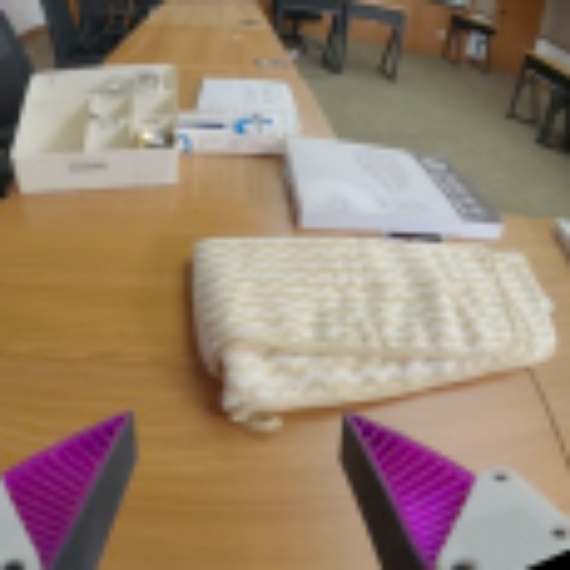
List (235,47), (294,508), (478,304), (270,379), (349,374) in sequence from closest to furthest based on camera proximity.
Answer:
1. (294,508)
2. (270,379)
3. (349,374)
4. (478,304)
5. (235,47)

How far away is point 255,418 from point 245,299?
0.330 ft

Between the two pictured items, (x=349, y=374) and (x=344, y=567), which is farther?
(x=349, y=374)

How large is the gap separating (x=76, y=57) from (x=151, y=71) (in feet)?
4.76

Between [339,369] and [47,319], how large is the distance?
257mm

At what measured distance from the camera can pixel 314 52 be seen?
4246mm

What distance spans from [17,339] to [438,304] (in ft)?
1.25

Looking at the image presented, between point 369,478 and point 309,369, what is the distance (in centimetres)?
21.3

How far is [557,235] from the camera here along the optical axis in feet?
1.90

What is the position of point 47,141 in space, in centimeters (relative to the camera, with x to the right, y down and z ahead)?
(-32.7, -19.7, 51.3)

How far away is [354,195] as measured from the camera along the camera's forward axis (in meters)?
0.52

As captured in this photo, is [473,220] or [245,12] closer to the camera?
[473,220]

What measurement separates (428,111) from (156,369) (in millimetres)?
3572

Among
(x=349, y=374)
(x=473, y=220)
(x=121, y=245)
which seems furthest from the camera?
(x=473, y=220)

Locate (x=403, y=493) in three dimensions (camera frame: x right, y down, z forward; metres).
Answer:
(0.032, 0.055, 0.101)

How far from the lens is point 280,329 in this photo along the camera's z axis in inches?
13.50

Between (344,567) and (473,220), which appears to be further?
(473,220)

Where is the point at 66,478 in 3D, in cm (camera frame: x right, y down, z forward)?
(-5.7, 5.3, 9.8)

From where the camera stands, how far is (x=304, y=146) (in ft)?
2.00

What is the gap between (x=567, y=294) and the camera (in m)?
0.48

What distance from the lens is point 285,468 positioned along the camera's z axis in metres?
0.29

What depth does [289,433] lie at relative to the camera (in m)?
0.31

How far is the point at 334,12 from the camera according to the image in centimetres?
334.8
